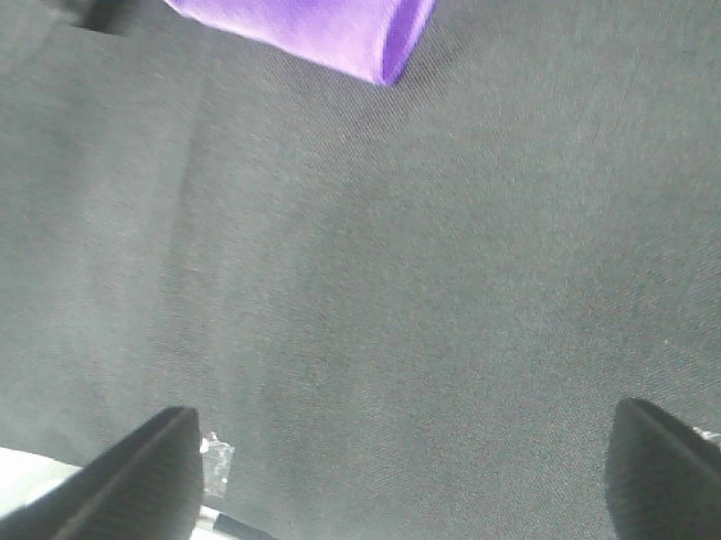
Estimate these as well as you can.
Would moving the gripper 59 cm in its pointing direction leave it still before the towel seen at (325, 28)? Write 1 for yes and 0 for no.
=> 0
Does aligning the hand with the towel seen at (325, 28) involve moving right? Write 1 for yes and 0 for no.
=> 0
